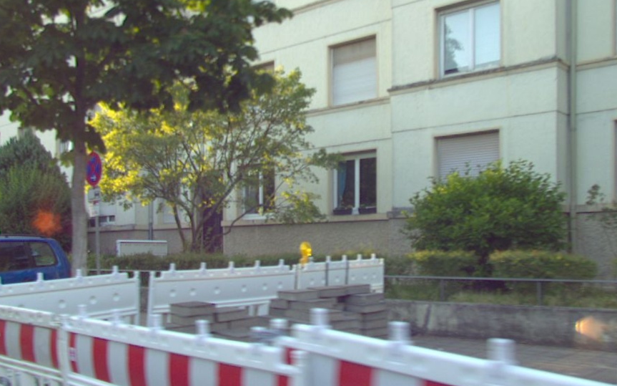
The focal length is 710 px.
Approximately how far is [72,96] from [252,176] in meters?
12.6

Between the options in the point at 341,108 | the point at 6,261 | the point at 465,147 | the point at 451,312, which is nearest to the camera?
the point at 451,312

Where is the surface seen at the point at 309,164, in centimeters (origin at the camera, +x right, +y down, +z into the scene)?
(-1, -78, 2076)

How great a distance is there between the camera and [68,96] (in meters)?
7.73

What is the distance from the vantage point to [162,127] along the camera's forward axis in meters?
15.2

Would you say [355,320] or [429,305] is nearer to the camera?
[355,320]

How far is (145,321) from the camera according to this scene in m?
7.10

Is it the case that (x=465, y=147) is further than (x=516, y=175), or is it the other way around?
(x=465, y=147)

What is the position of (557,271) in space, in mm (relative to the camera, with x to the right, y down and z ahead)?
(3163, 981, 9401)

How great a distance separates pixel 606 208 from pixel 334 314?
35.8 ft

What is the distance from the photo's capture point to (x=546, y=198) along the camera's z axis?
45.0ft

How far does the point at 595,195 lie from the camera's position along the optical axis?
41.9ft

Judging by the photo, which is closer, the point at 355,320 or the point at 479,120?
the point at 355,320

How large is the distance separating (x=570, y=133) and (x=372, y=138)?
5.15m

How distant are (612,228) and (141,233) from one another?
15.4 m

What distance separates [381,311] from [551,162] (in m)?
9.72

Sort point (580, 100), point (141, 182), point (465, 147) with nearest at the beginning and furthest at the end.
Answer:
point (141, 182) → point (580, 100) → point (465, 147)

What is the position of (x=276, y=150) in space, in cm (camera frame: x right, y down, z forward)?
(-89, -112, 1947)

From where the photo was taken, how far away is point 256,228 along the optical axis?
21.9 metres

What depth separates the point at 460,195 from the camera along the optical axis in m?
13.6

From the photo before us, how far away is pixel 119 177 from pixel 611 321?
9.78 metres

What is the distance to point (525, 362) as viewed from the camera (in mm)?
7681

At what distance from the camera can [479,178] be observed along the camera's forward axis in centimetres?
1370
